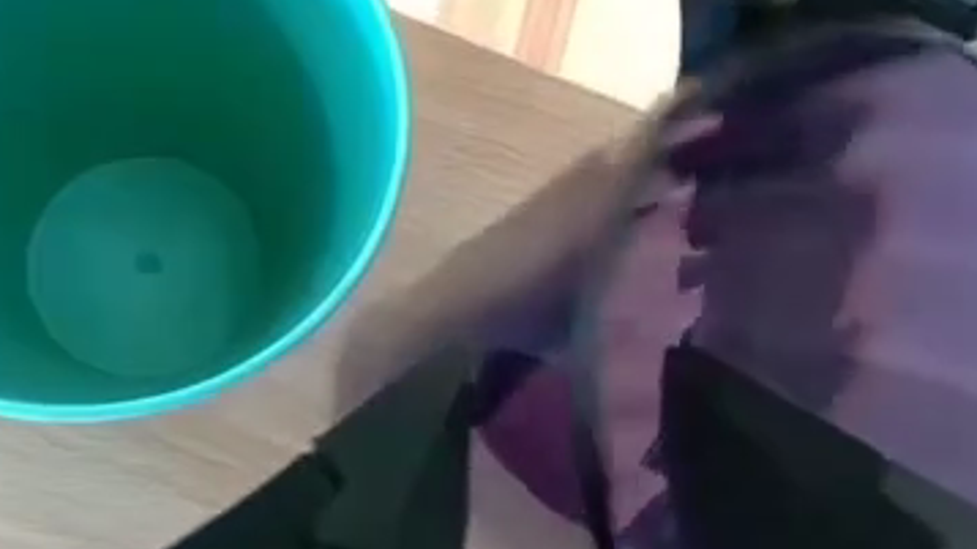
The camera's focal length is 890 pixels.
Q1. From the jaws, how far left or right is the green cup seen at [61, 137] in m?
A1. left: 0.11 m

Q2. Tool tip moves 0.2 m along its heading. Still short of the green cup seen at [61, 137] afterwards? Answer yes or no.
A2. no

